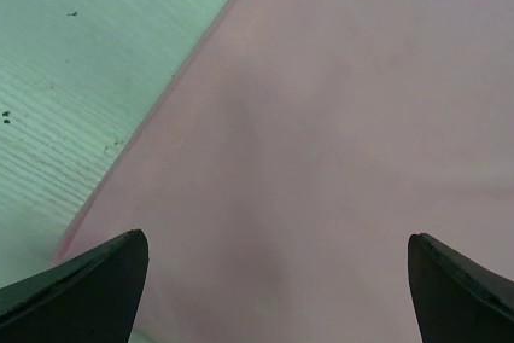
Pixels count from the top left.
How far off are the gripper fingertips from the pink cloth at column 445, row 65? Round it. 21 cm
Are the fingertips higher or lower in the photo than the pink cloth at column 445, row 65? lower
